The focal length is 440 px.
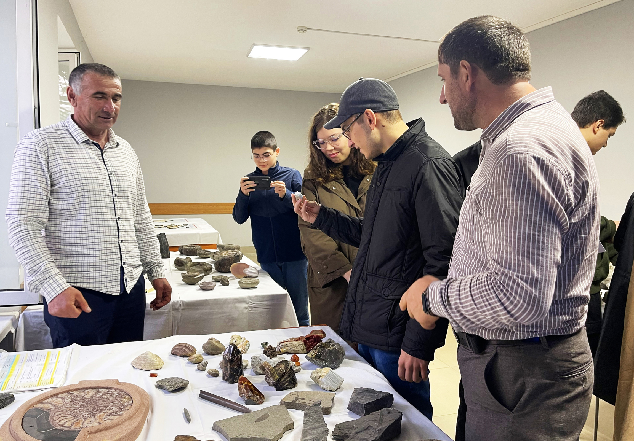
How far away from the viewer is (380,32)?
4.91 meters

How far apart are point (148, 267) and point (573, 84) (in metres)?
4.23

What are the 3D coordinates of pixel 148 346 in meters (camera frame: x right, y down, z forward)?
(-0.62, 0.46, 1.61)

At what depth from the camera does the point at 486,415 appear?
3.48 ft

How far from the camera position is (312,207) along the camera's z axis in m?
1.87

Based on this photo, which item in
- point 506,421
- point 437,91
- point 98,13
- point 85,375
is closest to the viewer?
point 506,421

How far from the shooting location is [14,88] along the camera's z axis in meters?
2.13

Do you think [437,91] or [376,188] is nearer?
[376,188]

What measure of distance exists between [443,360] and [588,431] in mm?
1181

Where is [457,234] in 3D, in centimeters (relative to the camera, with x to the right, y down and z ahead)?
(37, 4, 115)

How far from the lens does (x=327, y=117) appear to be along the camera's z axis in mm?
2248

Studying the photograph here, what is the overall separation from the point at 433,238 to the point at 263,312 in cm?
129

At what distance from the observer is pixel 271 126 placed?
337 inches

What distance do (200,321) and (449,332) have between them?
307 cm

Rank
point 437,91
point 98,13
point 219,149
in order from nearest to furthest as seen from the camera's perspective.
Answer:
1. point 98,13
2. point 437,91
3. point 219,149

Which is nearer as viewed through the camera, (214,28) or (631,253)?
(631,253)

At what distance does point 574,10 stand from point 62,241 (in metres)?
4.65

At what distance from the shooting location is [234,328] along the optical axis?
234cm

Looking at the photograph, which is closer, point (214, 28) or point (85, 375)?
point (85, 375)

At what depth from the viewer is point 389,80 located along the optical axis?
25.2 feet

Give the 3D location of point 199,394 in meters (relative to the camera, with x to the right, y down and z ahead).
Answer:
(-0.34, 0.50, 1.26)

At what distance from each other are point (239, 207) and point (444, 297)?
2127 millimetres

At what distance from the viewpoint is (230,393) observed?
1.29m
